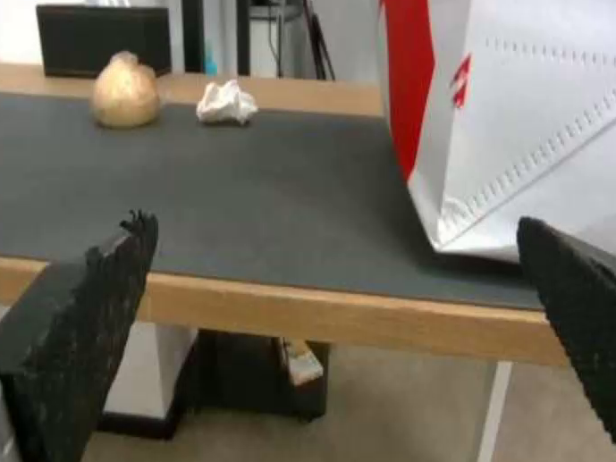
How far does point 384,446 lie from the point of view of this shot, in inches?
~49.6 inches
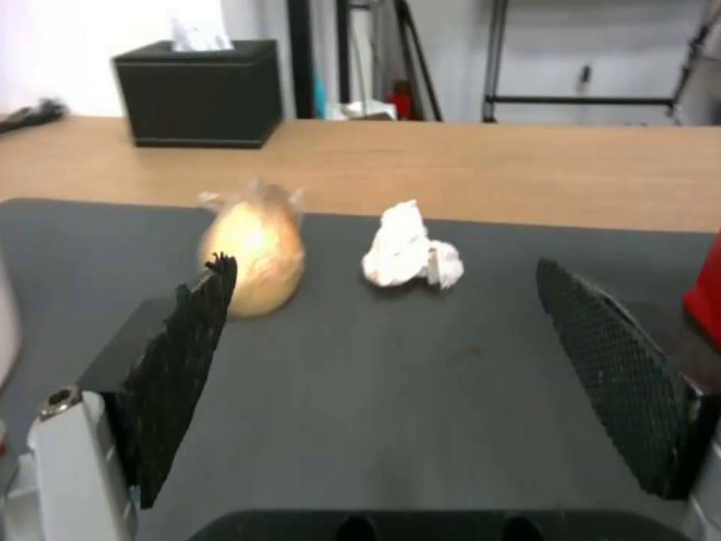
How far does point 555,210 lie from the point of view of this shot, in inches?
~16.5 inches
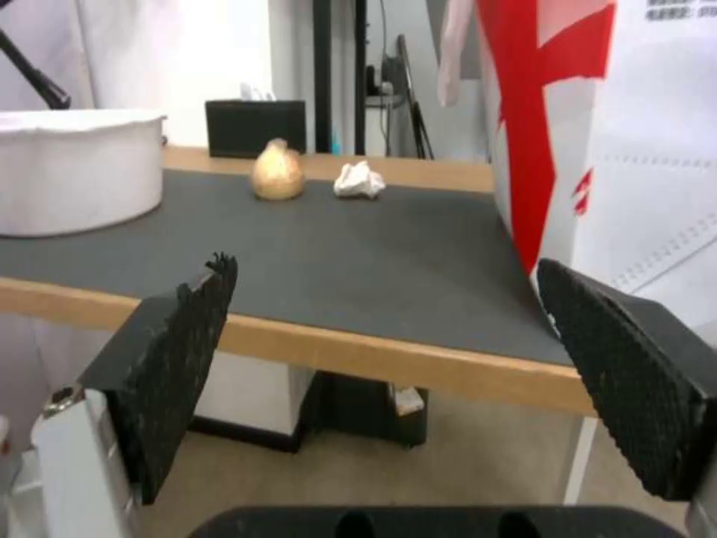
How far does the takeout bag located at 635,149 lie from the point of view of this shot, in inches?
~8.4 inches
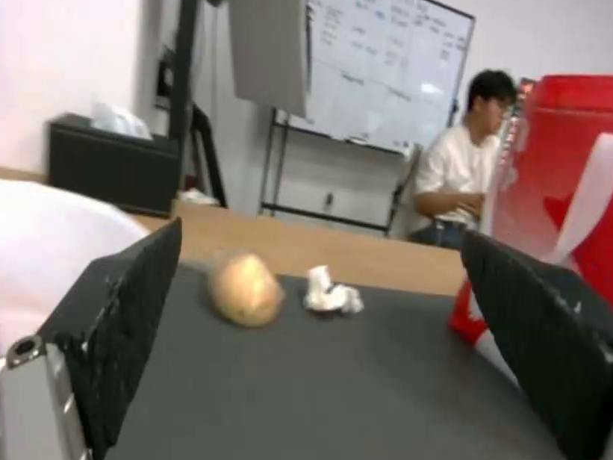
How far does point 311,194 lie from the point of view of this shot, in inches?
~130.0 inches
